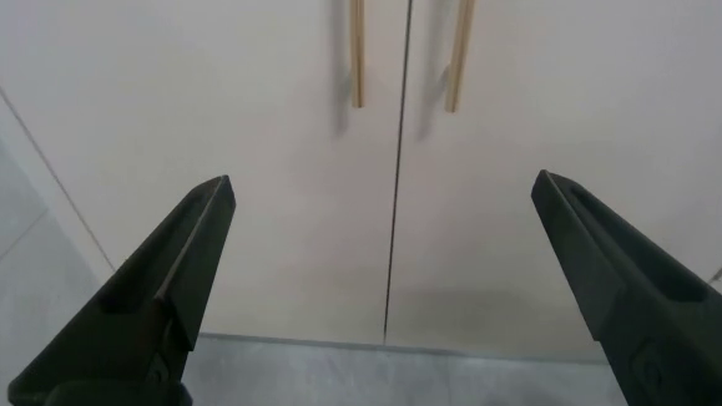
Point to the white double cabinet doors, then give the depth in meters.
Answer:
(394,226), 0.467 meters

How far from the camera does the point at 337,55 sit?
32.9cm

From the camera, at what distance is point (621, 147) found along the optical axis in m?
0.375

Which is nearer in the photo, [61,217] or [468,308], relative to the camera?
[61,217]

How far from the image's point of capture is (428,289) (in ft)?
1.800

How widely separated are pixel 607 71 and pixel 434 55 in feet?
0.459

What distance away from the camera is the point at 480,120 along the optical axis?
0.363 metres

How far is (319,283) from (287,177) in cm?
18.7

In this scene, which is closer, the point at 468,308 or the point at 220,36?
the point at 220,36

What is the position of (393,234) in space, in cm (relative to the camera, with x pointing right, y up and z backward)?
(3.7, -3.7, -47.7)

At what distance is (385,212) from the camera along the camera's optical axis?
451 mm

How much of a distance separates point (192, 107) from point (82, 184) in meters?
0.189

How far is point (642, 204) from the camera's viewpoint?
422 millimetres

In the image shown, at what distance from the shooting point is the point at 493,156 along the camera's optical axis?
39.1 centimetres

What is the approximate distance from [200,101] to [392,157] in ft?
0.611

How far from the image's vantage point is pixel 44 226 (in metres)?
0.489

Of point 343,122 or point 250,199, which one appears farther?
point 250,199

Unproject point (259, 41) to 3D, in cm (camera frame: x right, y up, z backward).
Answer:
(-8.2, 13.0, -32.5)
